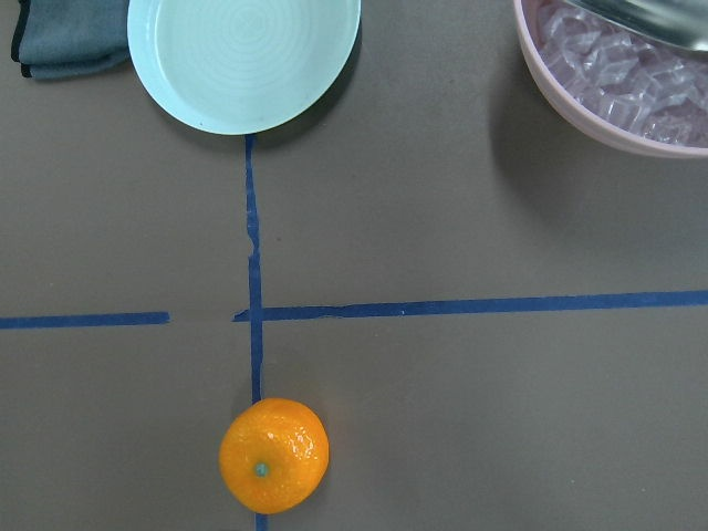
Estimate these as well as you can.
[INFO] the spot at [429, 308] distance from viewpoint (metres): 0.376
[INFO] the spot at [27, 68] distance from viewpoint (metres): 0.436
[INFO] deeper object, the spot at [563, 392] vs the spot at [127, 336]: spot at [127, 336]
[INFO] farther target (the spot at [610, 75], the spot at [252, 125]): spot at [252, 125]
[INFO] the spot at [27, 68] to the spot at [563, 392] straight line (metres): 0.505
[INFO] the spot at [401, 184] z distance from camera (metres): 0.383
